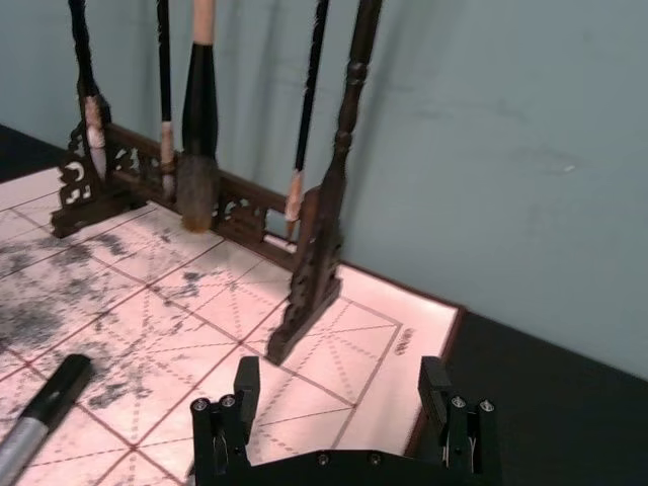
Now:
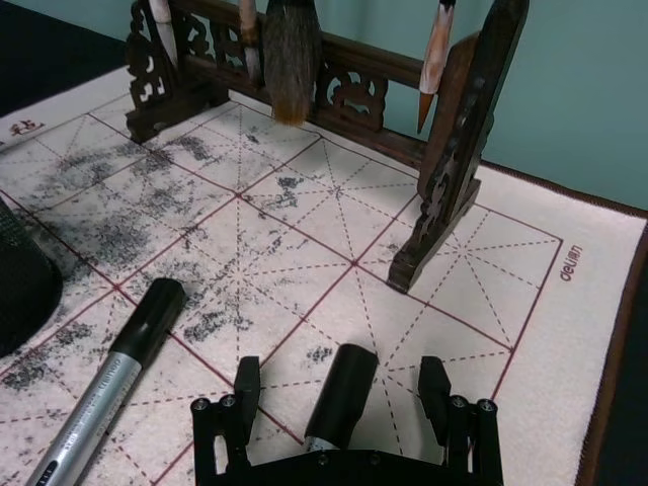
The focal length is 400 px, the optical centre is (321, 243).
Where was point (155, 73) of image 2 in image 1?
[84, 182]
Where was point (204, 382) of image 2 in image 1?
[103, 442]
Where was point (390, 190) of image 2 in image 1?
[275, 285]
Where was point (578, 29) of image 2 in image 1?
[401, 179]
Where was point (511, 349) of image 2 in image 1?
[354, 406]
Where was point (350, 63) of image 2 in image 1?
[241, 194]
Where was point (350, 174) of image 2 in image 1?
[245, 271]
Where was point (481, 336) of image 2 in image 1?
[332, 397]
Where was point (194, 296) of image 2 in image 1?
[101, 370]
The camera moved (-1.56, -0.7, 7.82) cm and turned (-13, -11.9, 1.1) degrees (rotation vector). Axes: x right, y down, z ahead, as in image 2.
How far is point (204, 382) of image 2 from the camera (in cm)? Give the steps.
In image 1: (103, 442)
Lens distortion: small
Without the rotation = (103, 442) rotated by (13, 11.9, -1.1) degrees = (216, 330)
Parallax in y = 330 - 382 = -52 px
Pixels from centre = 330 - 243 = 87 px
Depth = (focal length * move down - pixels from centre * move ahead) / parallax = (400 * (-0.7) - 87 * 7.82) / (-52) = (-280 - 680.34) / (-52) = -960.34 / (-52) = 18.5 cm
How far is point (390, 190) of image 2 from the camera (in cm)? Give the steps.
In image 1: (275, 285)
Lens distortion: small
Without the rotation = (275, 285) rotated by (13, 11.9, -1.1) degrees = (359, 194)
Parallax in x = 359 - 390 = -31 px
Pixels from centre = 359 - 321 = 38 px
Depth = (focal length * move right - pixels from centre * move ahead) / parallax = (400 * (-1.56) - 38 * 7.82) / (-31) = (-624 - 297.16) / (-31) = -921.16 / (-31) = 29.7 cm
